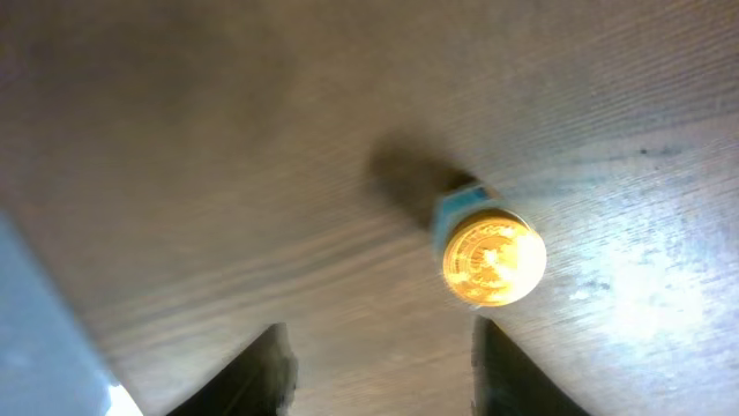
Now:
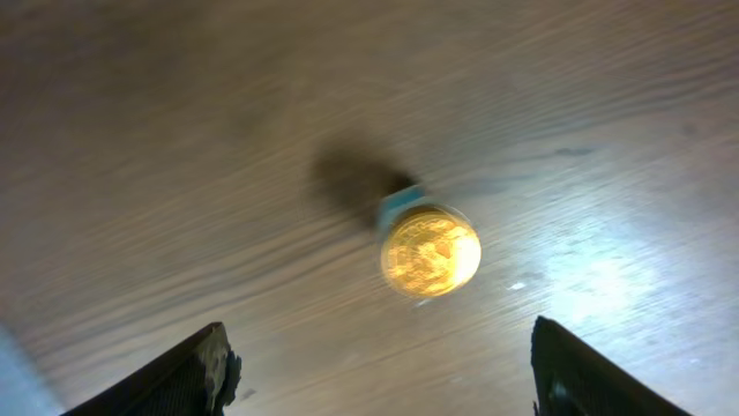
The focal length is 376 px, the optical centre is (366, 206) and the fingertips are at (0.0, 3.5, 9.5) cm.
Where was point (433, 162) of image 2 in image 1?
[497, 161]
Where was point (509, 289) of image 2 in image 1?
[572, 299]
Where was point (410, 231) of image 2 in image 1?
[471, 237]
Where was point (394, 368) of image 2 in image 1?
[442, 370]
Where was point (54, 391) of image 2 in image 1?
[113, 368]
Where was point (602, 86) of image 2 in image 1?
[698, 79]
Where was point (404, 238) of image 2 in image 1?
[464, 244]
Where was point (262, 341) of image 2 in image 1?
[310, 336]
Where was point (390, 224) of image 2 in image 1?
[449, 227]
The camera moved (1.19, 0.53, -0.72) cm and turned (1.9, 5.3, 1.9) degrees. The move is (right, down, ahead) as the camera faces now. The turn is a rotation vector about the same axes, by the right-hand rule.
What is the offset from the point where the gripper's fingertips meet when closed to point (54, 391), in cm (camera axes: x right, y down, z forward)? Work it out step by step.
Same point in image 1: (113, 368)
Lens distortion: small
Without the rotation = (113, 368) rotated by (-1.9, -5.3, -1.9) degrees = (61, 405)
Shift in y = 405 − 391 = 14 px
Pixels from centre = 405 − 206 = 199 px
Depth = (focal length × move down − pixels from centre × move ahead) ÷ shift = (376 × 0.53 − 199 × (-0.72)) ÷ 14 = (199.28 − (-143.28)) ÷ 14 = 342.56 ÷ 14 = 24.5 cm
Right of the camera ≈ -20.6 cm
Down from the camera ≈ 12.1 cm
Offset = (right, down, depth) − fingertips = (-20.6, 12.1, 24.5) − (0.0, 3.5, 9.5) = (-20.6, 8.6, 15.0) cm
Is that point where the fingertips would close? no
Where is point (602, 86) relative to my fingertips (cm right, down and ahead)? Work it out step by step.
Same point in image 1: (698, 79)
Lens distortion: small
Without the rotation = (698, 79) rotated by (-1.9, -5.3, -1.9) degrees = (634, 92)
Shift in x = 634 − 602 = 32 px
Pixels from centre = 634 − 366 = 268 px
Depth = (focal length × move right − pixels from centre × move ahead) ÷ shift = (376 × 1.19 − 268 × (-0.72)) ÷ 32 = (447.44 − (-192.96)) ÷ 32 = 640.4 ÷ 32 = 20.0 cm
Right of the camera ≈ 12.7 cm
Down from the camera ≈ -6.5 cm
Offset = (right, down, depth) − fingertips = (12.7, -6.5, 20.0) − (0.0, 3.5, 9.5) = (12.7, -10.0, 10.5) cm
Is that point where the fingertips would close? no
